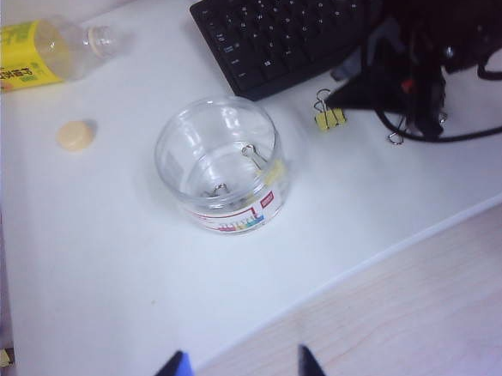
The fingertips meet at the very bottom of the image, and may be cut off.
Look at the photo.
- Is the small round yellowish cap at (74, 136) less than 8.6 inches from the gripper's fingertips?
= No.
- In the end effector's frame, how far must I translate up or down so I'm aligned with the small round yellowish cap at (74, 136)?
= 2.2 inches down.
